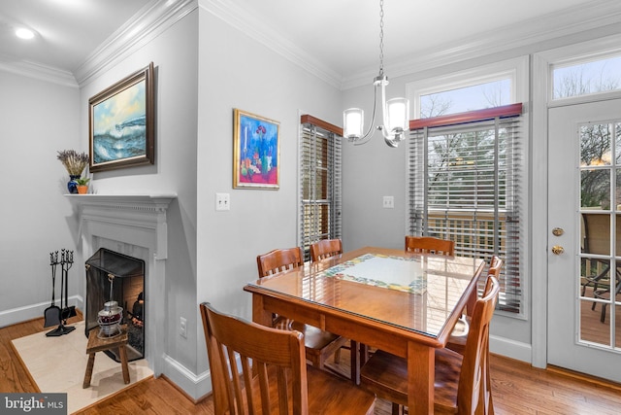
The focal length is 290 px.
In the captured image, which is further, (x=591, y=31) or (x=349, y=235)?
(x=349, y=235)

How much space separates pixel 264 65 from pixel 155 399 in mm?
2520

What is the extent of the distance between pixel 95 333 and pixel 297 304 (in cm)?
175

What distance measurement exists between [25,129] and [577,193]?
5.00 m

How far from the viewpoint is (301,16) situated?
7.11 feet

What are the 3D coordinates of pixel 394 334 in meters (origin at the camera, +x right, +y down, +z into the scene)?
(0.30, 0.45, 1.01)

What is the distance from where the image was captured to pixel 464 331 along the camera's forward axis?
5.37ft

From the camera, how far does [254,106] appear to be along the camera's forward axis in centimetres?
223

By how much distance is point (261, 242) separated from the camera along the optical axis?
2.33 metres

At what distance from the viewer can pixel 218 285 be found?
6.50 feet

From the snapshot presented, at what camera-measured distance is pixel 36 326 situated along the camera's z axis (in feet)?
9.39

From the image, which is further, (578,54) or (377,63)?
(377,63)

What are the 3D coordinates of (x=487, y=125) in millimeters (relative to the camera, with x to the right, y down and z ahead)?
(1523, -701, 2463)

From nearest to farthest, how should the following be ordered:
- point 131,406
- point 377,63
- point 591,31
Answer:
1. point 131,406
2. point 591,31
3. point 377,63

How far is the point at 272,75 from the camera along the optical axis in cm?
241

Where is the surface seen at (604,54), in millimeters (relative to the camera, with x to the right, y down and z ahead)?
(2154, -1118, 2102)

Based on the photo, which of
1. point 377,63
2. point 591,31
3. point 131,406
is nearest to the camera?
point 131,406

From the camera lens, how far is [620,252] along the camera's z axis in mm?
2018

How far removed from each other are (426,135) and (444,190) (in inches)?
21.8

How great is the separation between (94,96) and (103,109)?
254mm

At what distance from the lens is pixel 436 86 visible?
2.78 metres

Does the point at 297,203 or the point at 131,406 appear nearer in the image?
the point at 131,406

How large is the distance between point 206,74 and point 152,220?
3.54ft
